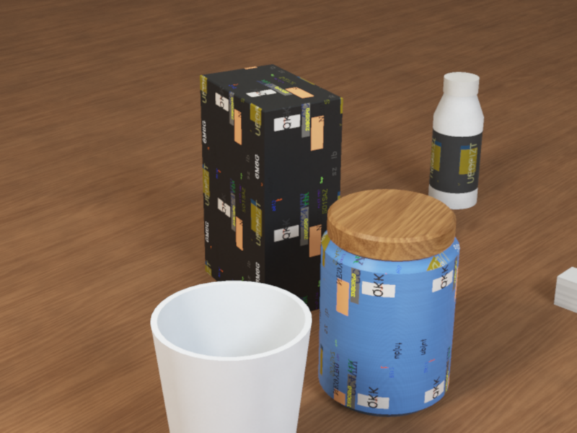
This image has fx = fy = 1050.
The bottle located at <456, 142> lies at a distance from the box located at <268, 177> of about 26.5 centimetres.
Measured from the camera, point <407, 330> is 61.1 centimetres away.
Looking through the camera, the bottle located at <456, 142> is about 90.9 centimetres away.
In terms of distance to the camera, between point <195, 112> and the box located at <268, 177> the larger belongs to point <195, 112>.
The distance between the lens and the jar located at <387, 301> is 60.3 centimetres.
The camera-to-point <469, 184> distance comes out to 92.7 centimetres.
